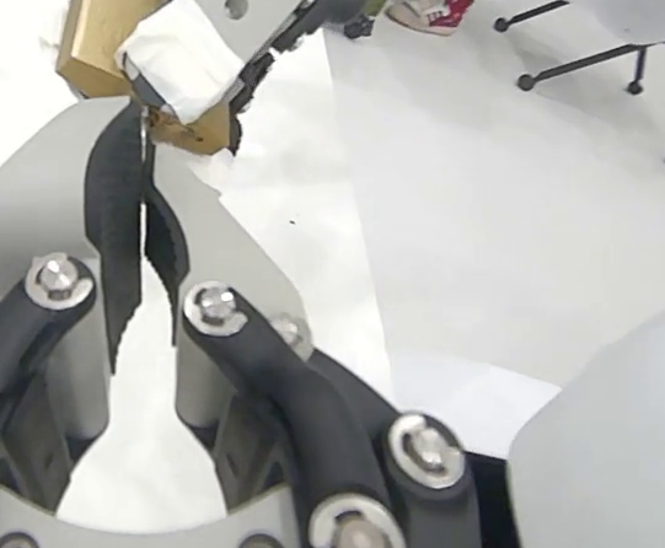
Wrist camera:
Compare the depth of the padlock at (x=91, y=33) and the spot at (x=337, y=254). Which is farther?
The spot at (x=337, y=254).
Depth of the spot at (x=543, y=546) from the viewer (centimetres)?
Approximately 41.9 centimetres.
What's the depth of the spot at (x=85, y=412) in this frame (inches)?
Approximately 3.5 inches.
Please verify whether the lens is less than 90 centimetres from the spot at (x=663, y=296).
No.
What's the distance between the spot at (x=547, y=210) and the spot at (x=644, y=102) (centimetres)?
Approximately 138.5 centimetres.
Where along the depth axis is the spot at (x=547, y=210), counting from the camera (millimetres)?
Approximately 1957 millimetres.
